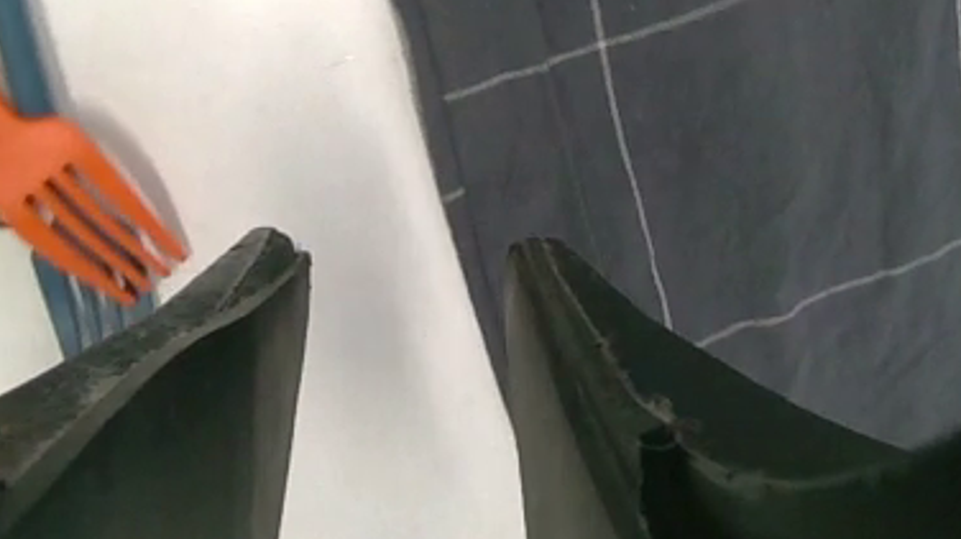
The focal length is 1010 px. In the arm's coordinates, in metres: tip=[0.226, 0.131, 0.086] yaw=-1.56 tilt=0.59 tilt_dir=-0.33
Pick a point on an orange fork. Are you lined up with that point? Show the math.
Orange fork: at (54, 185)
Going straight down, the gripper lands at: (332, 102)
Gap right in the picture ≈ -0.058 m
Gap up in the picture ≈ -0.011 m
Picture right, in the arm's axes = (cos(yaw), sin(yaw)) = (cos(-1.56), sin(-1.56)) = (0.011, -1.000)
Picture up, in the arm's axes = (-sin(yaw), cos(yaw)) = (1.000, 0.011)
Move = gap right × picture right + gap up × picture up = -0.058 × (0.011, -1.000) + (-0.011) × (1.000, 0.011) = (-0.012, 0.058) m
Target = tip + move = (0.226, 0.131) + (-0.012, 0.058) = (0.214, 0.189) m
Distance to move = √((-0.012)² + 0.058²) = 0.059 m
Lined up (within 0.02 m)? 0.059 ≥ 0.02, so no
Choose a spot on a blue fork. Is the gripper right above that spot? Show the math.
Blue fork: at (83, 312)
Going straight down, the gripper lands at: (332, 102)
Gap right in the picture ≈ -0.056 m
Gap up in the picture ≈ -0.044 m
Picture right, in the arm's axes = (cos(yaw), sin(yaw)) = (cos(-1.56), sin(-1.56)) = (0.011, -1.000)
Picture up, in the arm's axes = (-sin(yaw), cos(yaw)) = (1.000, 0.011)
Move = gap right × picture right + gap up × picture up = -0.056 × (0.011, -1.000) + (-0.044) × (1.000, 0.011) = (-0.045, 0.056) m
Target = tip + move = (0.226, 0.131) + (-0.045, 0.056) = (0.181, 0.187) m
Distance to move = √((-0.045)² + 0.056²) = 0.072 m
Lined up (within 0.02 m)? 0.072 ≥ 0.02, so no
